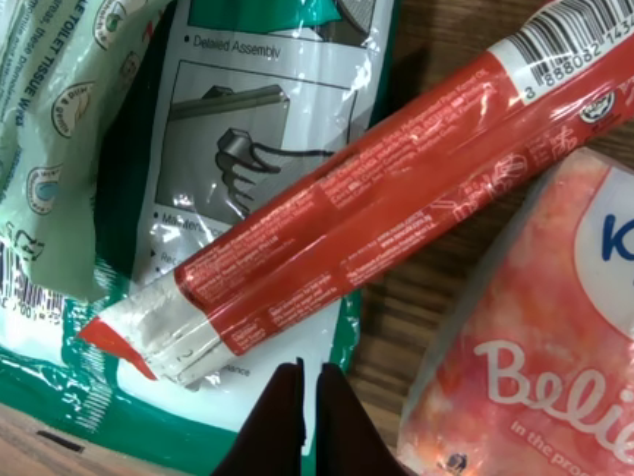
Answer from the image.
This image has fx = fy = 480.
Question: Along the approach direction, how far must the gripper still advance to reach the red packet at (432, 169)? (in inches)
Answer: Roughly 0.8 inches

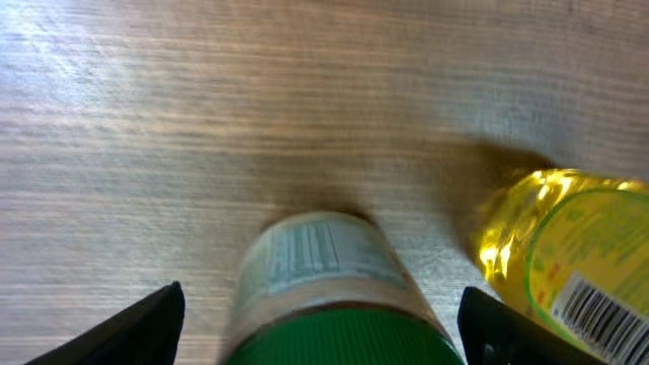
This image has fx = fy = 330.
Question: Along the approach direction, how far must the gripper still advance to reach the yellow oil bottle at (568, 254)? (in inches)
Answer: Roughly 0.5 inches

